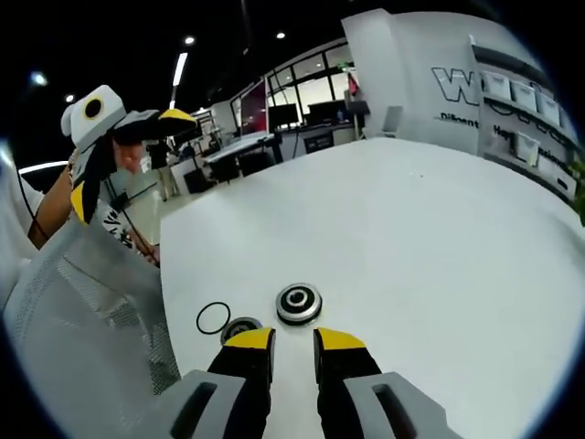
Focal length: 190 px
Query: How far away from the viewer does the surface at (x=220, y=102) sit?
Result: The surface at (x=220, y=102) sits about 159.5 in away.
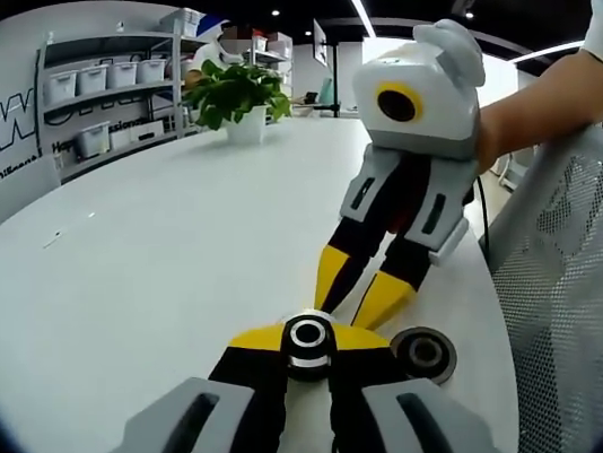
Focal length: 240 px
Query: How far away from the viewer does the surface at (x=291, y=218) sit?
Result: The surface at (x=291, y=218) sits about 11.3 in away.
